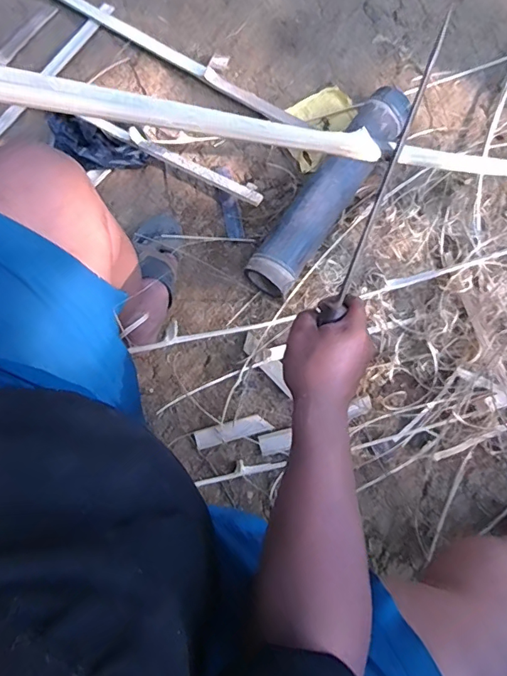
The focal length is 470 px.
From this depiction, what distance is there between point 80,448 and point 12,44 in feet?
3.832

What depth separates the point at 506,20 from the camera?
1.075m

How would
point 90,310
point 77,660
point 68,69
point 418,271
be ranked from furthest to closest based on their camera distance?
point 68,69 > point 418,271 > point 90,310 > point 77,660

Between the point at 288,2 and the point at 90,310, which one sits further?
the point at 288,2

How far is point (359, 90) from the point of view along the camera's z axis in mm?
1032

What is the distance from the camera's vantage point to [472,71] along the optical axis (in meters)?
1.043

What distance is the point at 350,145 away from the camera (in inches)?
15.22

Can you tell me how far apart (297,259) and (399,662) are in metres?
0.625

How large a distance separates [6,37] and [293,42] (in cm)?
66.7

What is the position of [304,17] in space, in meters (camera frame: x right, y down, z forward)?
(0.121, -0.757, 1.097)

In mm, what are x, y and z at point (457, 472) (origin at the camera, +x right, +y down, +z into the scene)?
(364, 240, 828)

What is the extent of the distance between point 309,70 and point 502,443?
2.885 ft

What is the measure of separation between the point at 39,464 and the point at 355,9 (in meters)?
1.230

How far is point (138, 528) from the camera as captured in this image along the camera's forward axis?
1.010 ft

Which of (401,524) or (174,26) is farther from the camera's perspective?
(174,26)

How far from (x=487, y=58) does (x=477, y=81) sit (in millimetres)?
68

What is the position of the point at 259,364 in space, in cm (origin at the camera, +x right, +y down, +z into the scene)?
(1.1, 5.0, 88.0)

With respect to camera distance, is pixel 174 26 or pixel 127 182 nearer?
pixel 127 182

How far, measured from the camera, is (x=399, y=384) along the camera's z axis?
87.4 centimetres

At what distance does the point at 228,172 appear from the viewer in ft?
3.277

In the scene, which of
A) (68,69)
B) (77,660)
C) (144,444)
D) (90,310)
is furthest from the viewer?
(68,69)

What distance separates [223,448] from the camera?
2.772 ft

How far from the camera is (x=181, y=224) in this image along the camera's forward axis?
0.964m
